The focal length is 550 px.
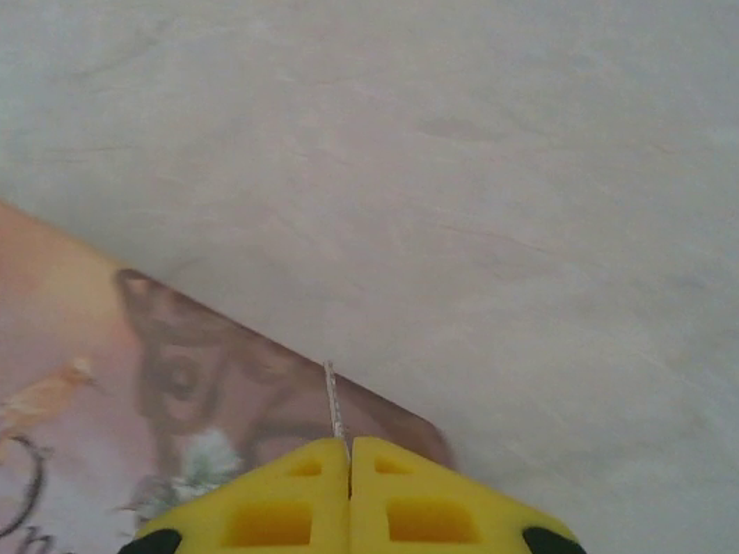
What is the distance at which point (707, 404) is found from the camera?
0.211m

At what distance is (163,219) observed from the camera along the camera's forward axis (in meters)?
0.259

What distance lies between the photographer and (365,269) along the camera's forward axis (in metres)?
0.241

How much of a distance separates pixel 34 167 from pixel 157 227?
8.4 centimetres

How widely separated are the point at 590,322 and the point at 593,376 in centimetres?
2.2

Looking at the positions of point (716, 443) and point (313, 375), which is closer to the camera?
point (313, 375)

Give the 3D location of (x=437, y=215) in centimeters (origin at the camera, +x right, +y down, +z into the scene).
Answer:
(3.0, -2.8, 24.4)

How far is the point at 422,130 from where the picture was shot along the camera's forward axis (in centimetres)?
25.6

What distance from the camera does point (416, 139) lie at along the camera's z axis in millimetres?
255

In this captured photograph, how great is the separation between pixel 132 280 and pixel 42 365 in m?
0.036

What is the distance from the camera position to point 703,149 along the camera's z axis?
0.238m

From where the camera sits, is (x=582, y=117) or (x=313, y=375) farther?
(x=582, y=117)

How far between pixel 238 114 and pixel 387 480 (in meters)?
0.233

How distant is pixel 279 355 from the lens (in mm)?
147

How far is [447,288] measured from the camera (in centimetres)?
23.4

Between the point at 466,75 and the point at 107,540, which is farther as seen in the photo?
the point at 466,75

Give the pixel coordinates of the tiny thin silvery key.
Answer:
[334,402]

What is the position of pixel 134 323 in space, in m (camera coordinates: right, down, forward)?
(-0.068, 0.013, 0.154)
